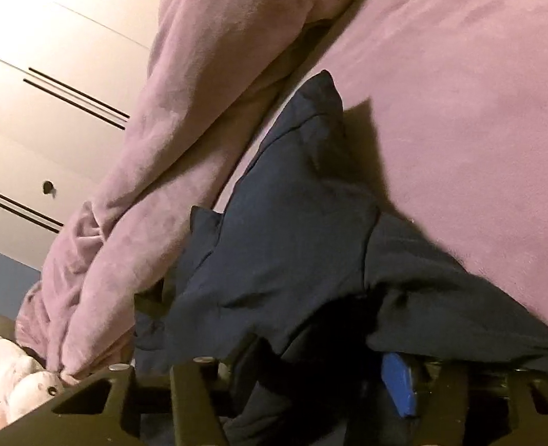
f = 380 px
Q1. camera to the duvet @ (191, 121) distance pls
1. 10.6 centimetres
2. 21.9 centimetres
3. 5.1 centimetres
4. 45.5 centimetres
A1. 4

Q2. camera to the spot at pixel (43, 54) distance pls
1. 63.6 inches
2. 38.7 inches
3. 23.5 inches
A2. 1

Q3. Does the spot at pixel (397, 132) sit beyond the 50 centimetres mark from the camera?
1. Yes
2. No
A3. 2

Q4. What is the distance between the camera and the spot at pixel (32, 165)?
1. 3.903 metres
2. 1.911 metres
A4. 2

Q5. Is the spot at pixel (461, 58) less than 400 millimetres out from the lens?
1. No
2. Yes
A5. 2

